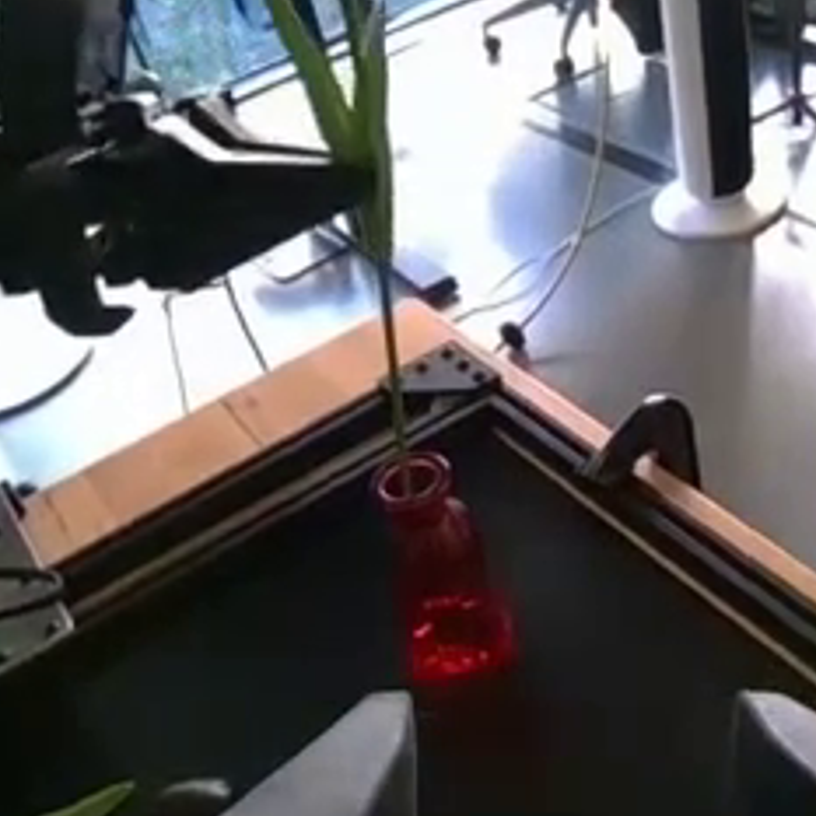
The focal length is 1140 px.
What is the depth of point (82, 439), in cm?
242.5
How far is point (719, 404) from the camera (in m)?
2.130
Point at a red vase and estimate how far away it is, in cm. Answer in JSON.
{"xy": [457, 621], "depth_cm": 56.3}
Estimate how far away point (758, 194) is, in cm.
264.6
